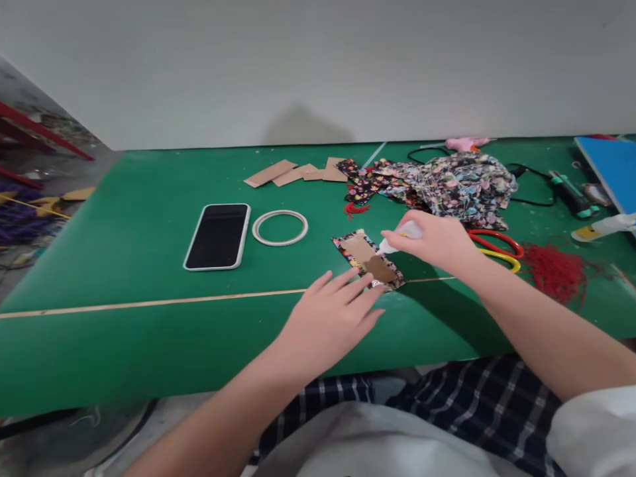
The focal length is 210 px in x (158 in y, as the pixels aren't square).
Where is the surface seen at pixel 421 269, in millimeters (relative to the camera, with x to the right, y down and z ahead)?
(158, 62, 298)

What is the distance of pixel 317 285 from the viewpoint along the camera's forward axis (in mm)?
236

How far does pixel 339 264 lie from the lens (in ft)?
1.018

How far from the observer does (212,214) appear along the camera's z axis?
376mm

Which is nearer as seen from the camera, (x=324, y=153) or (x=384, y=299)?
(x=384, y=299)

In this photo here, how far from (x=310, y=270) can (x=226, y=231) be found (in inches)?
6.28

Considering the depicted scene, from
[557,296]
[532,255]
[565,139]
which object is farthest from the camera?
[565,139]

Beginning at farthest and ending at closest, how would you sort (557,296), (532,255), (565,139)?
(565,139)
(532,255)
(557,296)

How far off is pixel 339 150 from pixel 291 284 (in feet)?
1.369

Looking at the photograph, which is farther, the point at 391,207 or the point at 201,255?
the point at 391,207

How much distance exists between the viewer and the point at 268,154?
0.488m

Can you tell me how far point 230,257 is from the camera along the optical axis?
326 mm

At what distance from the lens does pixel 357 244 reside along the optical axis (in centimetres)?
33.0

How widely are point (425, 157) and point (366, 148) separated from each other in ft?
0.463

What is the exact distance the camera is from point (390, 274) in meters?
0.296

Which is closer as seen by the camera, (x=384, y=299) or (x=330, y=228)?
(x=384, y=299)

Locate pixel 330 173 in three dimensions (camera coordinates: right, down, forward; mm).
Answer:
(27, -177, 433)

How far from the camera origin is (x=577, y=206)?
0.327m

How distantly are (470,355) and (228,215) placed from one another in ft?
1.426

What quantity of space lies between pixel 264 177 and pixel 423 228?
0.346m

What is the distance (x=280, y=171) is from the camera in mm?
444

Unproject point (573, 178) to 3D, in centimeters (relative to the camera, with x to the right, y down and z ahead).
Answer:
(56.7, -17.8, 38.2)

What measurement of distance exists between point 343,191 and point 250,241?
0.212 meters
